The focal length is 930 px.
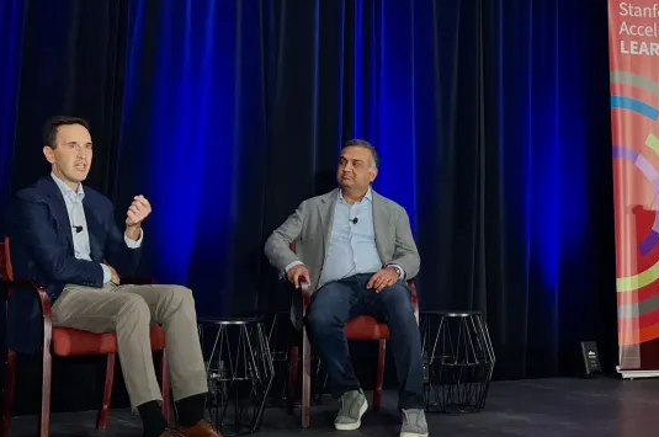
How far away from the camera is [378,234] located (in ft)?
12.4

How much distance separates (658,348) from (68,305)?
3.21 m

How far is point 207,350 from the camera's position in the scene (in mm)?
4121

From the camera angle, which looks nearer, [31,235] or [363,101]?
[31,235]

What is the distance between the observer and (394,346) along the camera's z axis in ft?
11.1

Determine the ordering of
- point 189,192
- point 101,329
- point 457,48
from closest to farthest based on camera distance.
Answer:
point 101,329
point 189,192
point 457,48

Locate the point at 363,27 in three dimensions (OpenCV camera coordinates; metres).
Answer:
(0.17, -0.95, 4.62)

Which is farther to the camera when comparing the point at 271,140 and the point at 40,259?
the point at 271,140

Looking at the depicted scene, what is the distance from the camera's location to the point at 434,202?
185 inches

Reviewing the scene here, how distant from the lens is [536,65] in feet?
16.9

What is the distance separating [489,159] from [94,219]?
7.80 feet

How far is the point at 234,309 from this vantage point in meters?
4.14

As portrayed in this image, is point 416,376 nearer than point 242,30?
Yes

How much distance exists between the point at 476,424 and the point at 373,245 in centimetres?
82

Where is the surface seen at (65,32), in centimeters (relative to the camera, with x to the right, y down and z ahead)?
(-108, -76, 379)

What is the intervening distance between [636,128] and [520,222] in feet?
2.57

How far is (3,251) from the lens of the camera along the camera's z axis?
126 inches

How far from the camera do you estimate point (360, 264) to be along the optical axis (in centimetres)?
375

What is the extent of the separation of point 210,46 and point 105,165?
0.73m

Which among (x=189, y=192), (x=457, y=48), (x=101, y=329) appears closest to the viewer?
(x=101, y=329)

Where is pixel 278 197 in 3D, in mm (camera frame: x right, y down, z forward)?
(-232, -97, 4278)

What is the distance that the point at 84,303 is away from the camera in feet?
9.74

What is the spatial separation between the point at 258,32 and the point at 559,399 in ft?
7.09
